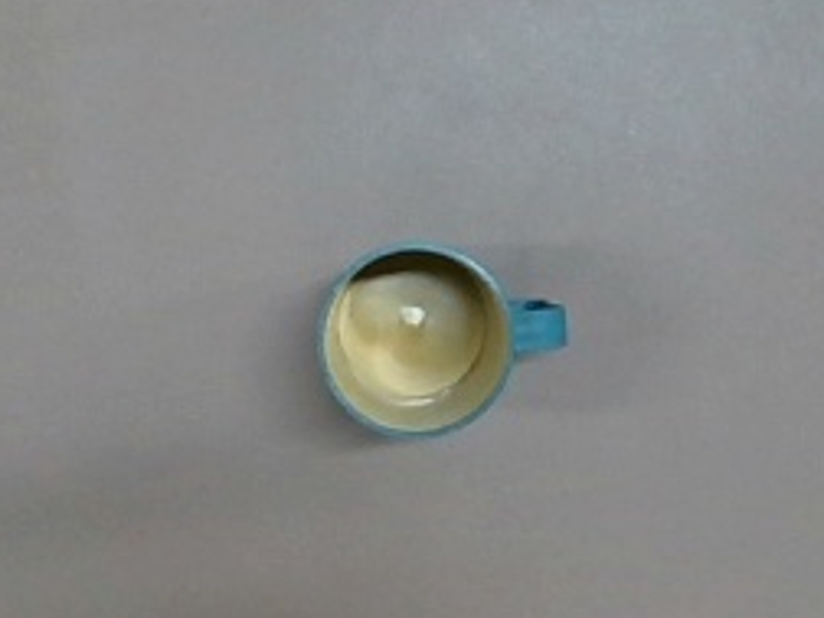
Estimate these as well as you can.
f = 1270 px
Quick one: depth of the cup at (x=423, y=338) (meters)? It's roughly 0.607 meters from the lens.
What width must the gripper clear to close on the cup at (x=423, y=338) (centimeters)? Somewhere near 9.0 centimeters.
